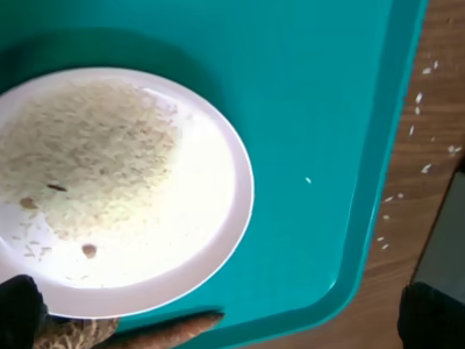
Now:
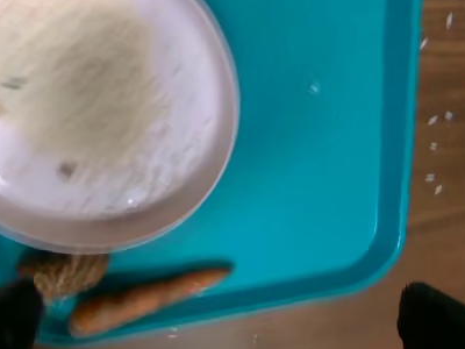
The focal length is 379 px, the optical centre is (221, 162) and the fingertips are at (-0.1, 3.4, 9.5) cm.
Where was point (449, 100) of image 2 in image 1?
[402, 185]
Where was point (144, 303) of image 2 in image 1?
out of view
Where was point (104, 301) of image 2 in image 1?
out of view
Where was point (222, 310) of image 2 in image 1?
out of view
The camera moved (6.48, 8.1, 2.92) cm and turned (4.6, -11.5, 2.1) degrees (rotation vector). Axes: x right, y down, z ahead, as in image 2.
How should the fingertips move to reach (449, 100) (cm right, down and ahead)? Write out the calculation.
Same point in image 1: (402, 185)
Lens distortion: small
With the camera's turn undone = (402, 185) rotated by (-4.6, 11.5, -2.1) degrees = (510, 212)
Parallax in y = 212 - 100 = 112 px
Pixels from centre = 212 - 162 = 50 px
Depth = (focal length × move down - pixels from centre × move ahead) / parallax = (379 × 8.1 - 50 × 2.92) / 112 = (3069.9 - 146) / 112 = 2923.9 / 112 = 26.1 cm
Right of the camera ≈ 15.9 cm
Down from the camera ≈ -4.3 cm
From the fingertips = (right, down, depth) - fingertips = (15.9, -4.3, 26.1) - (-0.1, 3.4, 9.5) = (16.0, -7.7, 16.6) cm
Between the fingers? no
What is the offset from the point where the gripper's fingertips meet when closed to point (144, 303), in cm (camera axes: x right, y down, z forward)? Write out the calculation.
Same point in image 1: out of view, so can't triangulate
Depth ≈ 28.0 cm
Right of the camera = (x - centre x) × depth / focal length = (144 - 221) × 28.0 / 379 = -5.7 cm
Down from the camera = (y - centre y) × depth / focal length = (303 - 162) × 28.0 / 379 = 10.4 cm
From the fingertips = (right, down, depth) - fingertips = (-5.7, 10.4, 28.0) - (-0.1, 3.4, 9.5) = (-5.6, 7.0, 18.5) cm
Between the fingers? no
